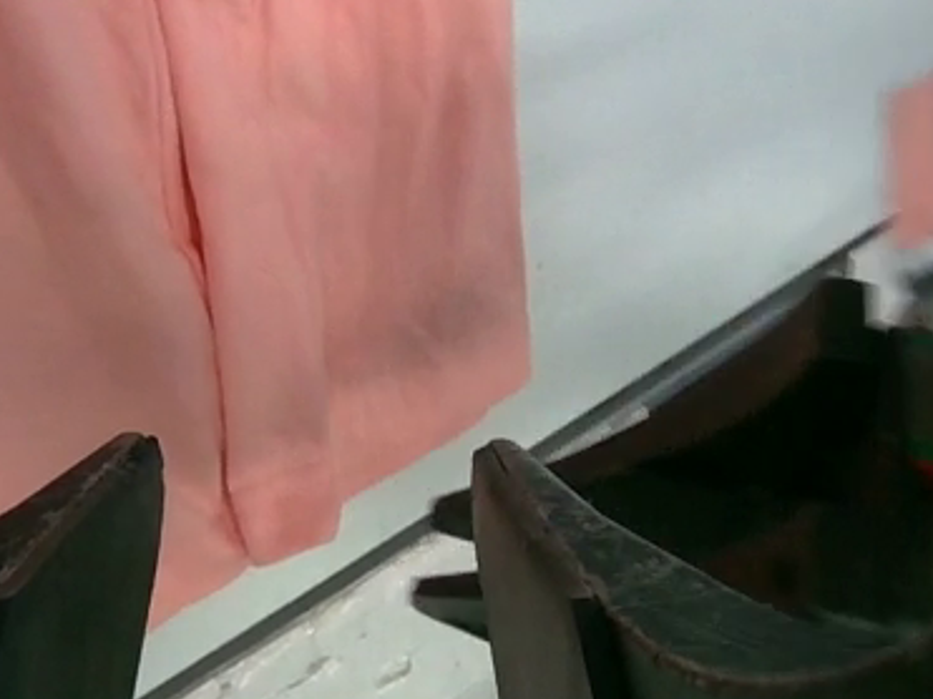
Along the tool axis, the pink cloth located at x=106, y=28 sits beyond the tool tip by 5 in.
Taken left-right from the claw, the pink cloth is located 2 in to the left.
